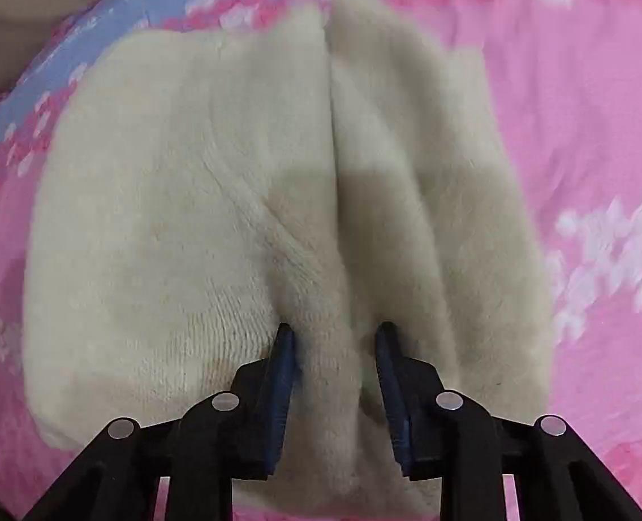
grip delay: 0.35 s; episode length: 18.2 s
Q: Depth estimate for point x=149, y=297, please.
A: 14.1cm
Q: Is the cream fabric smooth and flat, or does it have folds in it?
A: It has folds running through it.
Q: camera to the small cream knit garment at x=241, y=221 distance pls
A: 13.8cm
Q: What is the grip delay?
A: 0.35 s
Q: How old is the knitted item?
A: The photo can't show how old it is.
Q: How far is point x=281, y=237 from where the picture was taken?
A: 13.3cm
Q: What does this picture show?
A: A black two-fingered gripper is at a cream knitted item lying on pink fabric with white flower shapes and a patch of blue.
